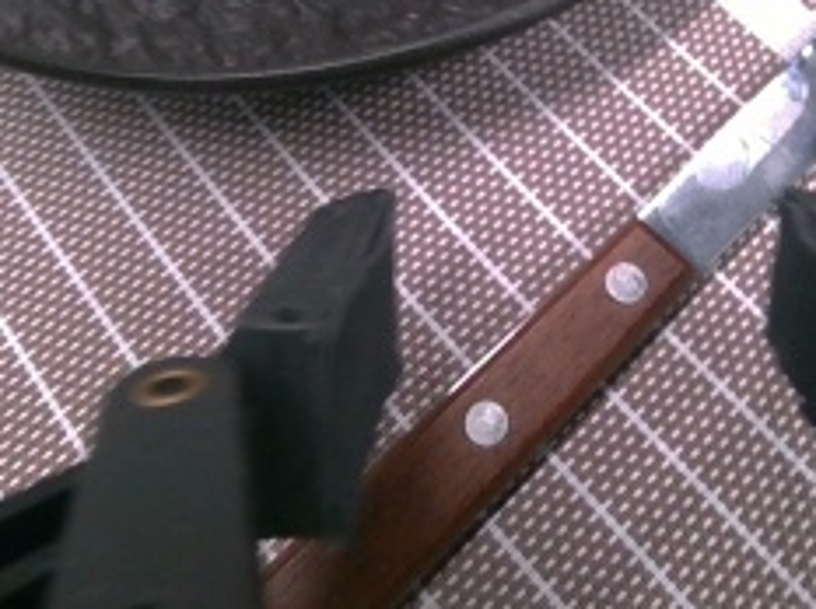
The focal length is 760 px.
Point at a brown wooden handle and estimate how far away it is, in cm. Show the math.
Position in the image: (439, 477)
Endpoints: (442, 404), (515, 479)
Apparent size = √((515 − 442)² + (479 − 404)²) = 105 px
True size ≈ 1.5 cm
Depth = focal length × true size / apparent size = 760 × 1.5 / 105 = 10.9 cm
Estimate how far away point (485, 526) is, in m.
0.11
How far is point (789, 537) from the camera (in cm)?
10.9
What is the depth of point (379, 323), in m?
0.09
